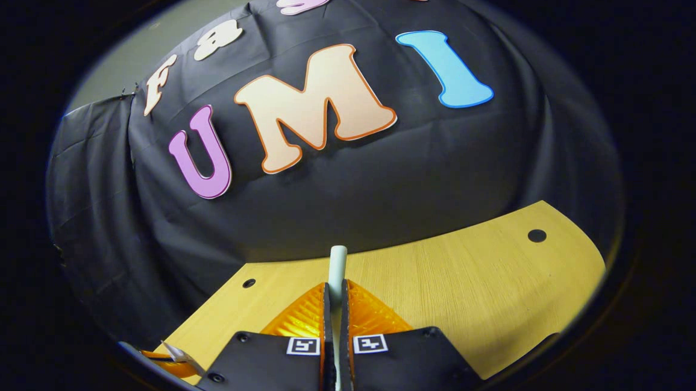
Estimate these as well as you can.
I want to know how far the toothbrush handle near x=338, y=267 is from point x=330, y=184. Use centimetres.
Estimated: 34.9 cm.
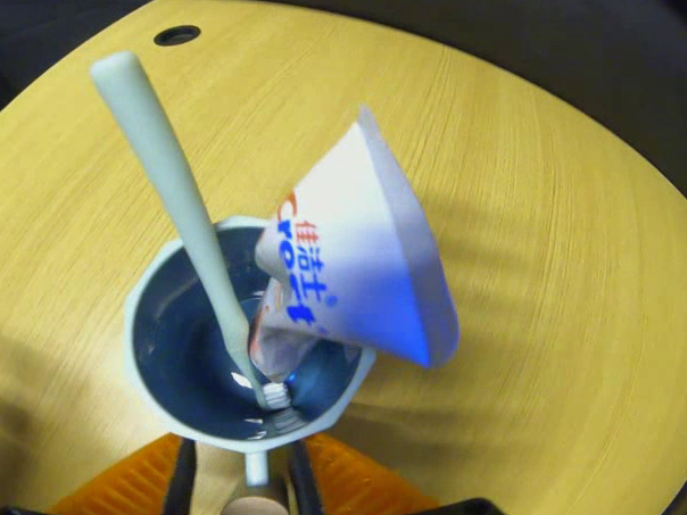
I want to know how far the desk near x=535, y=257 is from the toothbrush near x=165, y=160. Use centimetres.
Estimated: 28.1 cm.
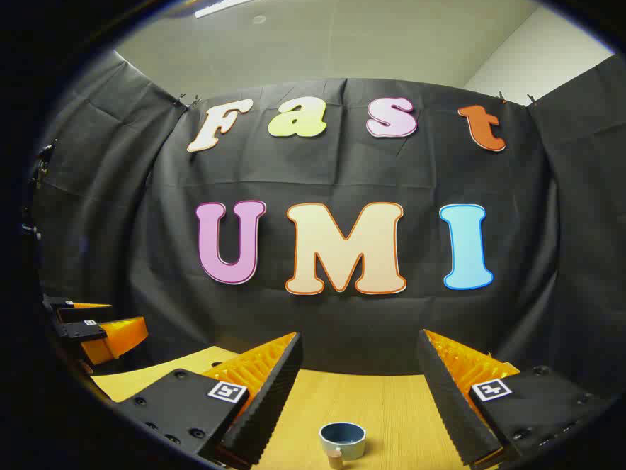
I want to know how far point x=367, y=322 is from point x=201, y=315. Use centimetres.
Estimated: 56.7 cm.
